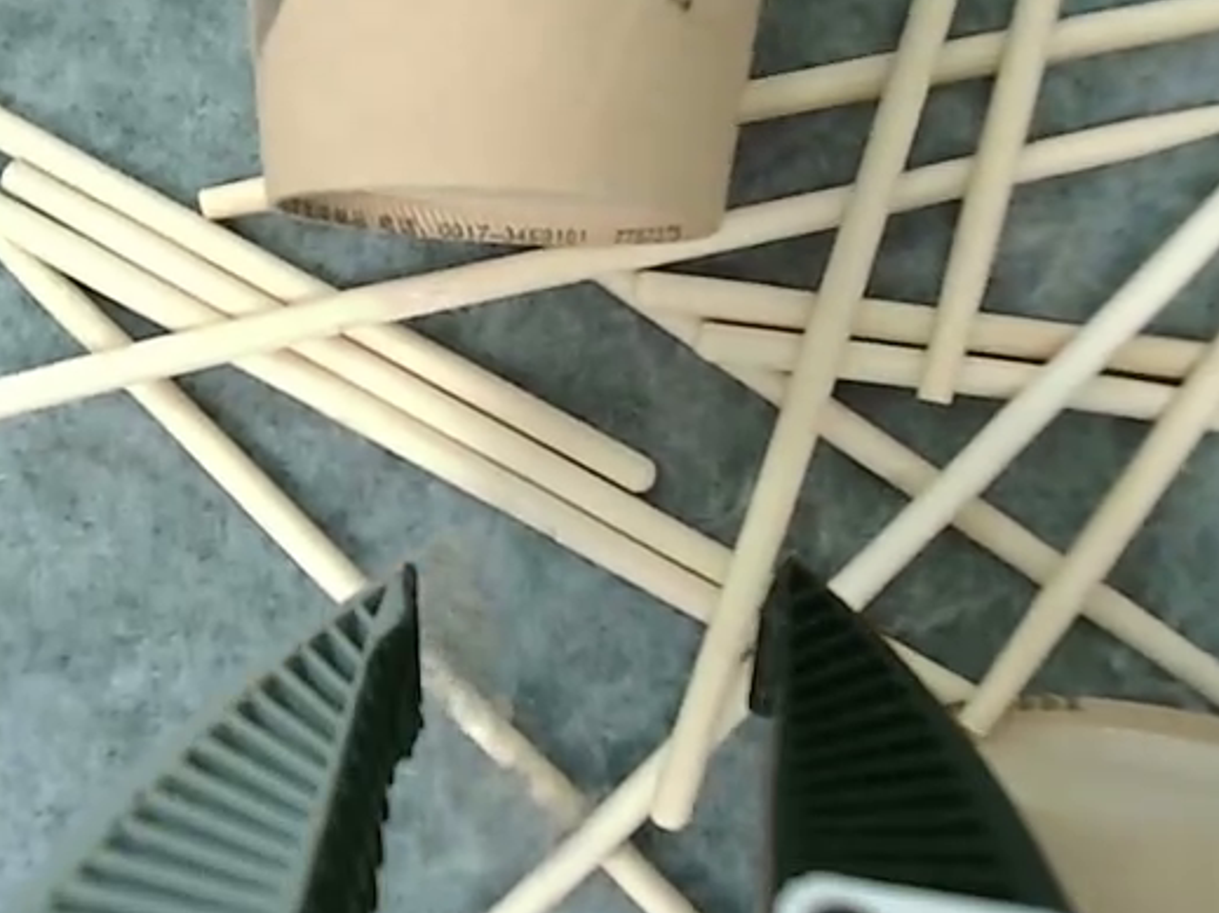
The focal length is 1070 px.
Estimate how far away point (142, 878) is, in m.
0.085
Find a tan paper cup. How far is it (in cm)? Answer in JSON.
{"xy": [520, 71], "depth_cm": 9.3}
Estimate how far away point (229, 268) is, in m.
0.143
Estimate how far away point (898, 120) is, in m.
0.138
